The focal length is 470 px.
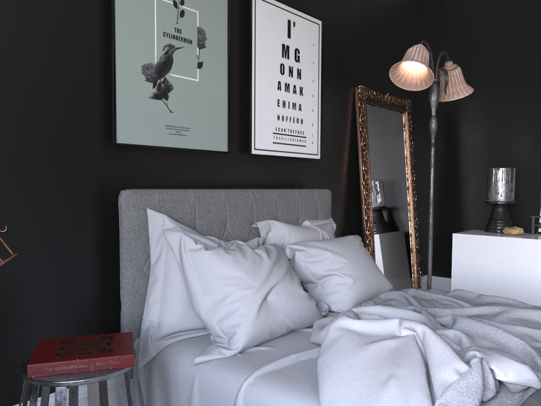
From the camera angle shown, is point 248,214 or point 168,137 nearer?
point 168,137

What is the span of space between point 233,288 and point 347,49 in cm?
261

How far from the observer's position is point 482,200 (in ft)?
16.0

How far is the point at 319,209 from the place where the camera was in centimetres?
347

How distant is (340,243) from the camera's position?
2896 millimetres

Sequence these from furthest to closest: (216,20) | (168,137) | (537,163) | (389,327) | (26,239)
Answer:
(537,163), (216,20), (168,137), (26,239), (389,327)

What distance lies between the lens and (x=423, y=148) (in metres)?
5.11

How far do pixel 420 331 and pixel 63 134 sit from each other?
70.9 inches

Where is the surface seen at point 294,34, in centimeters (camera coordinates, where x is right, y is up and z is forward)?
(17, 128, 336)

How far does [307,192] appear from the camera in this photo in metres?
3.38

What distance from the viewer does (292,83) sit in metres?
3.37

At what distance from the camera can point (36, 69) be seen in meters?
2.12

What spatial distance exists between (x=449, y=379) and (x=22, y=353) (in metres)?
1.81

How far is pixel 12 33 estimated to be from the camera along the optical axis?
2.04 meters

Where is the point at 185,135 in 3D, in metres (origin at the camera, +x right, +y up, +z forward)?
(-0.49, 0.44, 2.68)

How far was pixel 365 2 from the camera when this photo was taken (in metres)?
4.12

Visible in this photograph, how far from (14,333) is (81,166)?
2.70 feet

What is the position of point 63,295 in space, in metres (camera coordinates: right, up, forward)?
(-1.00, -0.40, 2.25)

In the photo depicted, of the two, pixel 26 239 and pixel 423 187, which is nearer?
pixel 26 239

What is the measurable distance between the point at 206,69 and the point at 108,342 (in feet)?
5.53

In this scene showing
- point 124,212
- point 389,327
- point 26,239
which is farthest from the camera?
point 124,212

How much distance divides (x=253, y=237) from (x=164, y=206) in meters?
0.69
